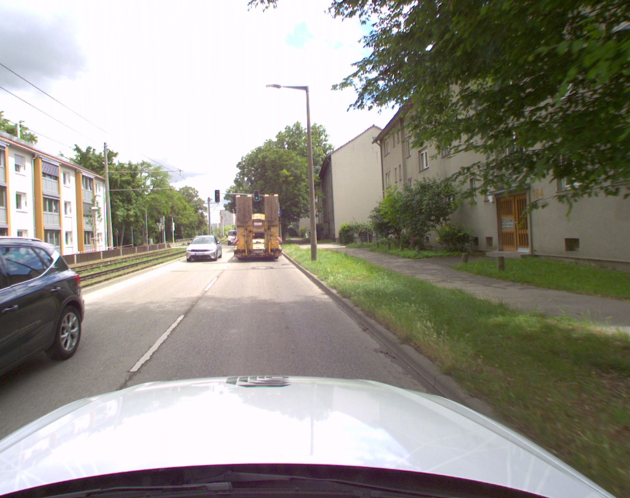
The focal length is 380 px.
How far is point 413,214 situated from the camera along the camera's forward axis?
750 inches

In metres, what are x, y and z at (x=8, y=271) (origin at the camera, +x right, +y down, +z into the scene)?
(-3.12, 0.23, 3.48)

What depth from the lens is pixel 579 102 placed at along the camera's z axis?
3.66 m

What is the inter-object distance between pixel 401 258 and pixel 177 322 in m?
12.5

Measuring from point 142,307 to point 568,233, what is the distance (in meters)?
11.9

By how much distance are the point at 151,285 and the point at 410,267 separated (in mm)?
8478

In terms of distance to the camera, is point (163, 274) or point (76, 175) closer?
point (163, 274)

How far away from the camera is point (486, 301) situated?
7.10 m

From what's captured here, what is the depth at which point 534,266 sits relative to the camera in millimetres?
11583

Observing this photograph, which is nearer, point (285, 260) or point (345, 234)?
point (285, 260)

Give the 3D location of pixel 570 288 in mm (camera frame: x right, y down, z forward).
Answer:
(5013, 763, 8746)

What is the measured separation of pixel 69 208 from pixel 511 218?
33048mm

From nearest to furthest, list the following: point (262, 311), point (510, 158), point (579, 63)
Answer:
point (579, 63) → point (510, 158) → point (262, 311)

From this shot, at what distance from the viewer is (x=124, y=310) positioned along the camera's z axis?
7.40 m

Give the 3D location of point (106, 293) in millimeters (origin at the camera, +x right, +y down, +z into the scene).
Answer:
(-5499, 1174, 9444)

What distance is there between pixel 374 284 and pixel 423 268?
4.94 m

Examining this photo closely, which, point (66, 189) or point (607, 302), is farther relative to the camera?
point (66, 189)

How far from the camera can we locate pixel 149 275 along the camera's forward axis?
1365 cm

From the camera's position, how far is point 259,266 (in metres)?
17.4

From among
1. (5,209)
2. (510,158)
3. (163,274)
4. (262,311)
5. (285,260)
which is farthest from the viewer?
(5,209)

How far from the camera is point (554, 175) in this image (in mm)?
4283

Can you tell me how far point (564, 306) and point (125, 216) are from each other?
41.8m

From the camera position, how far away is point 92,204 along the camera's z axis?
29.8 meters
